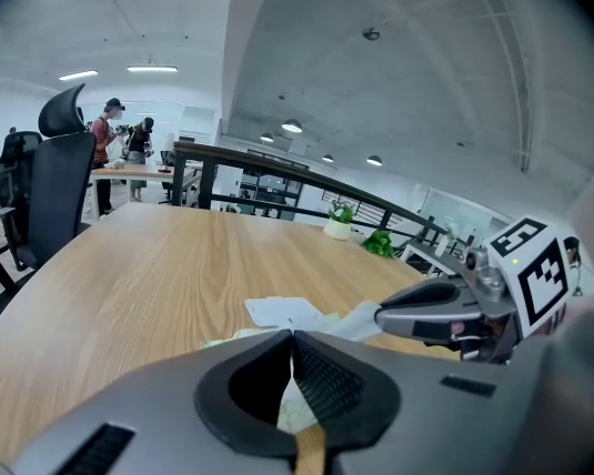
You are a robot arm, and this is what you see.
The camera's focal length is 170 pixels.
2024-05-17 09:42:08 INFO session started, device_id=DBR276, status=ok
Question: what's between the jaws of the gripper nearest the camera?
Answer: something flat and tan, plus something pale

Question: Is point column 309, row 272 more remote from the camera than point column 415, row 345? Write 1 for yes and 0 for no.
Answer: 1

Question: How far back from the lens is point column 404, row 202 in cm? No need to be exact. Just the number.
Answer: 558

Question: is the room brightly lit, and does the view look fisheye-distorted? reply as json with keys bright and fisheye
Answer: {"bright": true, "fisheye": true}

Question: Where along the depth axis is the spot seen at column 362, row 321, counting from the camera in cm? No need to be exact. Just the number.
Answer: 17

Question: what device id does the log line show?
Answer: the device id in the log line is DBR276.

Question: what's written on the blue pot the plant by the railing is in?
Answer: the pot is white, not blue

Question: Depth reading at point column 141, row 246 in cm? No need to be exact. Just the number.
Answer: 29

